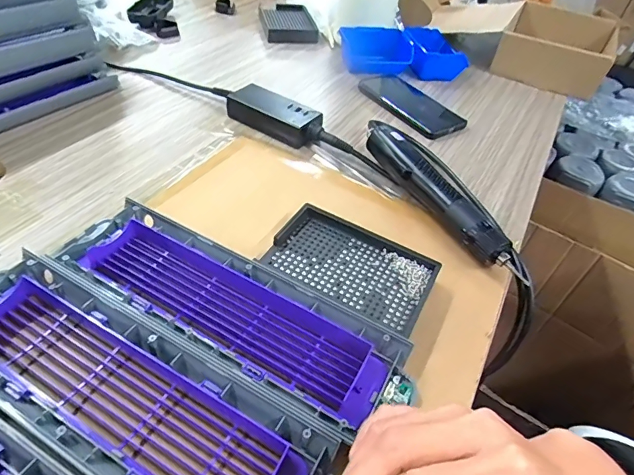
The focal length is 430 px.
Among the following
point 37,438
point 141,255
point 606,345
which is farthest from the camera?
point 606,345

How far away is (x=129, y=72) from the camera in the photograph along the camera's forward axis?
2.063 feet

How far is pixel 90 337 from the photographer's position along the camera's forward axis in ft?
0.971

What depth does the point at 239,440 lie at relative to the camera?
25.9cm

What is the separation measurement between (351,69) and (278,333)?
0.543 metres

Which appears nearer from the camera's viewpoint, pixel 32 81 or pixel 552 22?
pixel 32 81

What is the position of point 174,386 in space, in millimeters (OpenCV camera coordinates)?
(-93, 97, 278)

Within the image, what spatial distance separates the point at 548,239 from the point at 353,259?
62.5cm

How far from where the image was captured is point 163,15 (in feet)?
2.503

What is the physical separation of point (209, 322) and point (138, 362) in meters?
0.053

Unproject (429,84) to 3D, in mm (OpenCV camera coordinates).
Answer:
(189, -256, 711)

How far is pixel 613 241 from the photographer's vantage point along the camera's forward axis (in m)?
0.762

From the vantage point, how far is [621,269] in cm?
78.3

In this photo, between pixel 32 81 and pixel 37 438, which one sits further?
pixel 32 81

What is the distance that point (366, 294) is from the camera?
0.345 meters

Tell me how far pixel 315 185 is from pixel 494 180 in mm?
225

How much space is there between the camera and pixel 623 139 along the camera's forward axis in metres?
0.893

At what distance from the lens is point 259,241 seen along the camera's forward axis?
0.404 meters

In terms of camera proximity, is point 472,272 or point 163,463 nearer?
point 163,463

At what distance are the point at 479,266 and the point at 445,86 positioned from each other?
42.5 centimetres

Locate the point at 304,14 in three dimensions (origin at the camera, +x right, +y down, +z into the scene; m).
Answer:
(-0.024, -0.436, 0.832)

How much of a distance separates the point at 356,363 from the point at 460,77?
630 millimetres

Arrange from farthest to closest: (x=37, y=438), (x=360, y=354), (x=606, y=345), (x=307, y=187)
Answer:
1. (x=606, y=345)
2. (x=307, y=187)
3. (x=360, y=354)
4. (x=37, y=438)
